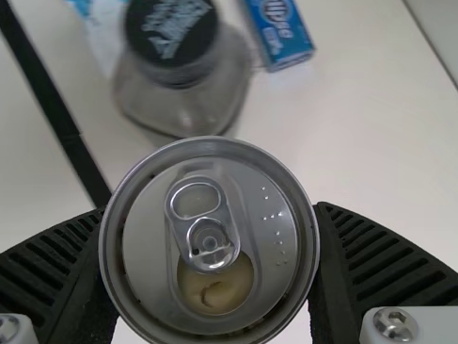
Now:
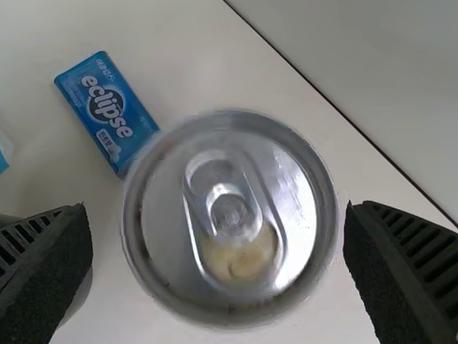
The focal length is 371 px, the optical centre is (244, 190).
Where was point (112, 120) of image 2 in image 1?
[277, 22]
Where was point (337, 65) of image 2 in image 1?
[452, 25]
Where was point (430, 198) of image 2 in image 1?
out of view
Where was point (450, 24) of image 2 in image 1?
out of view
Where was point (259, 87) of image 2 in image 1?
[385, 29]
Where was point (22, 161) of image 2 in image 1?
hidden
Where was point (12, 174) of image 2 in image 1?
hidden
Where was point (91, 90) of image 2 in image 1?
out of view
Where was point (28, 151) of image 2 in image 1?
hidden
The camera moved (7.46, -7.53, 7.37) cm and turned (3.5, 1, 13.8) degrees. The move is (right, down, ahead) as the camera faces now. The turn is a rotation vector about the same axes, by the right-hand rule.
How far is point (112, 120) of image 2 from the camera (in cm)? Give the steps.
Same point in image 1: (277, 22)
Lens distortion: small
Without the rotation = (277, 22) rotated by (-3.5, -1, -13.8) degrees = (233, 46)
Shift in x = 233 - 112 = 121 px
Pixels from centre = 233 - 244 = -11 px
Depth = (focal length · move right - pixels from centre · move ahead) / shift = (371 · 7.46 - (-11) · 7.37) / 121 = (2767.66 - (-81.07)) / 121 = 2848.73 / 121 = 23.5 cm
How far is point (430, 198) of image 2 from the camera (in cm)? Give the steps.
Same point in image 1: out of view, so can't triangulate
Depth by eye ≈ 25.9 cm
